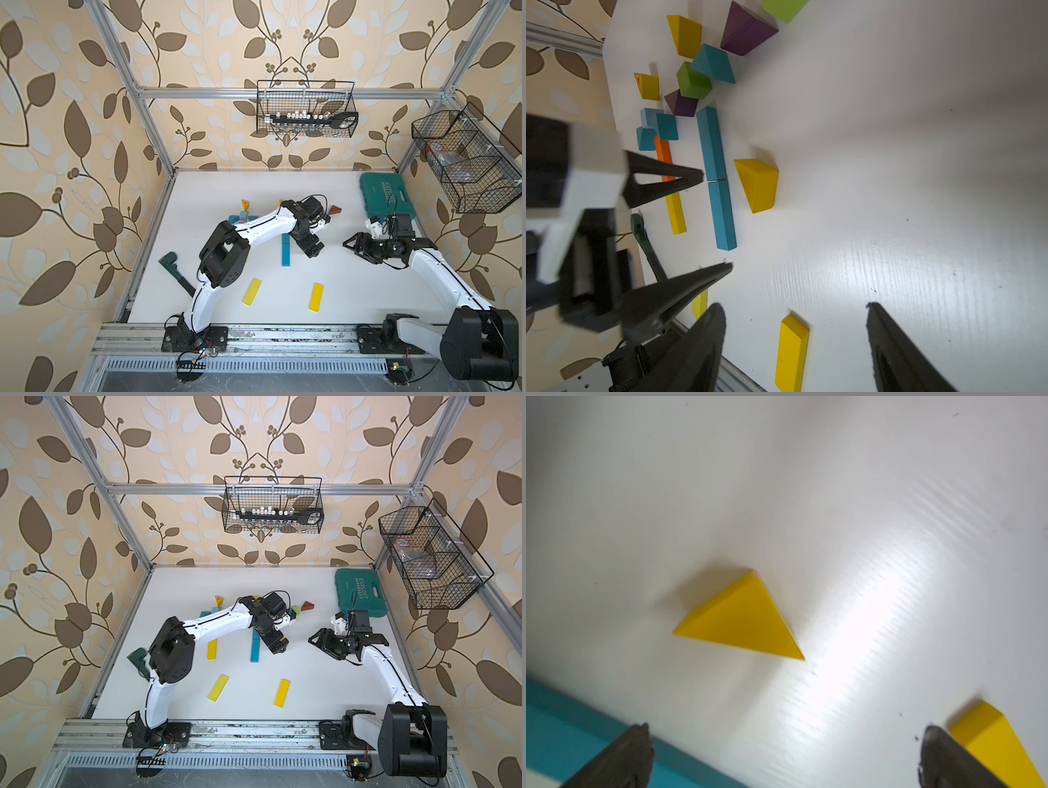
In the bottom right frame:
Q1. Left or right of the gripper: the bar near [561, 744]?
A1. Left.

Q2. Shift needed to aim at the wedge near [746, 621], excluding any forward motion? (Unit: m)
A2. Left 0.019 m; up 0.012 m.

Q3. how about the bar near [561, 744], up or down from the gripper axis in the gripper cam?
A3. Down.

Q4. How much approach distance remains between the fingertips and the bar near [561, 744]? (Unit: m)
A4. 0.023 m.

